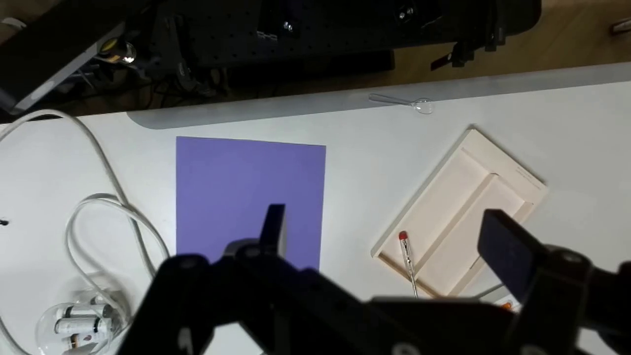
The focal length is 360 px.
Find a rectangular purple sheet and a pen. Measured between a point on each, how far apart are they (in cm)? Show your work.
Rectangular purple sheet: pixel (239, 175), depth: about 63.8 cm
Pen: pixel (404, 240), depth: about 67.3 cm
Offset across the image: about 32.2 cm
Depth offset = 67.3 - 63.8 = 3.5 cm
Straight-line distance = sqrt(offset across the image^2 + depth offset^2) = sqrt(32.2^2 + 3.5^2) = 32.4 cm
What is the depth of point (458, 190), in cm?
67.2
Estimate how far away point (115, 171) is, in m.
0.619
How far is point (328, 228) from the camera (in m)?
0.666
